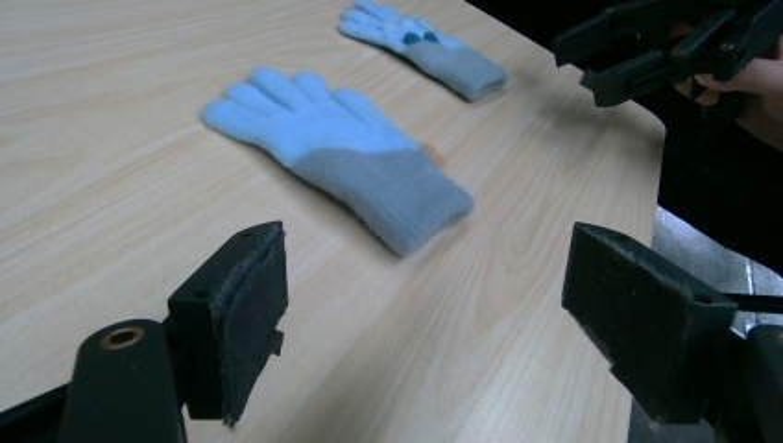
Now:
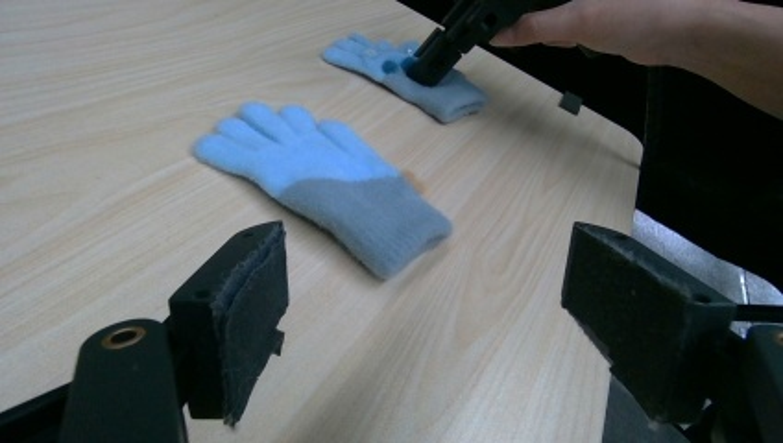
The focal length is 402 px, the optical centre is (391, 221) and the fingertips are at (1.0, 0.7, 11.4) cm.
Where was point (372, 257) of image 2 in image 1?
[391, 232]
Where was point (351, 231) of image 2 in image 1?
[369, 204]
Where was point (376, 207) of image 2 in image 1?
[395, 180]
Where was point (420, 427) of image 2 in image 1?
[441, 411]
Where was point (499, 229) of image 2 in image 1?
[521, 208]
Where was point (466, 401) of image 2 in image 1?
[489, 385]
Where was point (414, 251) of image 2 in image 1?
[435, 228]
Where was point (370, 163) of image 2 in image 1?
[388, 134]
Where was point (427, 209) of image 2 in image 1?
[448, 184]
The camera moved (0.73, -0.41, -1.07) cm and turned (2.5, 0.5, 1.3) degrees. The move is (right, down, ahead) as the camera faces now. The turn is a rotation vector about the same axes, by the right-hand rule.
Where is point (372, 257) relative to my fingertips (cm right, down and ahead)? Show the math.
Match in image 1: (391, 232)
Lens distortion: small
With the camera's turn undone = (391, 232) rotated by (-2.5, -0.5, -1.3) degrees = (388, 250)
Parallax in x = 388 - 372 = 16 px
Pixels from centre = 388 - 391 = -3 px
Depth = (focal length · move right - pixels from centre · move ahead) / parallax = (402 · 0.73 - (-3) · (-1.07)) / 16 = (293.46 - 3.21) / 16 = 290.25 / 16 = 18.1 cm
Right of the camera = (x - centre x) · depth / focal length = (372 - 391) · 18.1 / 402 = -0.9 cm
Down from the camera = (y - centre y) · depth / focal length = (257 - 221) · 18.1 / 402 = 1.6 cm
From the fingertips = (right, down, depth) - fingertips = (-0.9, 1.6, 18.1) - (1.0, 0.7, 11.4) = (-1.9, 0.9, 6.7) cm
Is that point where the fingertips would close? no
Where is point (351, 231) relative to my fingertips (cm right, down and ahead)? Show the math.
Match in image 1: (369, 204)
Lens distortion: small
With the camera's turn undone = (369, 204) rotated by (-2.5, -0.5, -1.3) degrees = (365, 222)
Parallax in x = 365 - 351 = 14 px
Pixels from centre = 365 - 391 = -26 px
Depth = (focal length · move right - pixels from centre · move ahead) / parallax = (402 · 0.73 - (-26) · (-1.07)) / 14 = (293.46 - 27.82) / 14 = 265.64 / 14 = 19.0 cm
Right of the camera = (x - centre x) · depth / focal length = (351 - 391) · 19.0 / 402 = -1.9 cm
Down from the camera = (y - centre y) · depth / focal length = (231 - 221) · 19.0 / 402 = 0.5 cm
From the fingertips = (right, down, depth) - fingertips = (-1.9, 0.5, 19.0) - (1.0, 0.7, 11.4) = (-2.9, -0.2, 7.6) cm
Is that point where the fingertips would close? no
